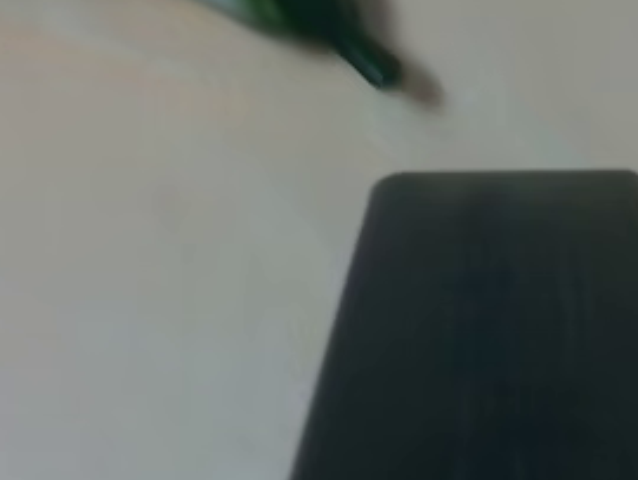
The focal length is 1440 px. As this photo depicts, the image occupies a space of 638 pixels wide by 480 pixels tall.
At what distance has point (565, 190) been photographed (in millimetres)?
161

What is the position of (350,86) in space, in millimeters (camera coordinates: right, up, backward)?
(7, 34, -329)

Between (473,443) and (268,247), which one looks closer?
(473,443)

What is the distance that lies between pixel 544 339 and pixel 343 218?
206 mm

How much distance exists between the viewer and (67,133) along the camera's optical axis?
1.118 feet

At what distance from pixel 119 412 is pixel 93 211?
0.05 meters

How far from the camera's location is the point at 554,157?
1.060 ft

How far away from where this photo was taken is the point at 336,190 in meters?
0.33

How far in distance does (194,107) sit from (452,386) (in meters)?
0.22

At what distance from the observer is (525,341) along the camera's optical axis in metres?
0.13

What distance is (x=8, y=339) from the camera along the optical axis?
0.35 metres

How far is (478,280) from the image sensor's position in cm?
14.0

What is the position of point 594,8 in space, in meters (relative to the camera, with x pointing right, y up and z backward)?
(0.060, 0.051, -0.318)

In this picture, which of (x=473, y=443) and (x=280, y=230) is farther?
(x=280, y=230)

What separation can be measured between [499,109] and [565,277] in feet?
0.61

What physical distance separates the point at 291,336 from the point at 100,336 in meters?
0.05

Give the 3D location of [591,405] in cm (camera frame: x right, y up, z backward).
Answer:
(2.2, -1.4, -11.7)

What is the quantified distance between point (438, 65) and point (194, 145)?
0.193 ft

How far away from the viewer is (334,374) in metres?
0.12

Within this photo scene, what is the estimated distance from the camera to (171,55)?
1.096 ft

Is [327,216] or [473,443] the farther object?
[327,216]
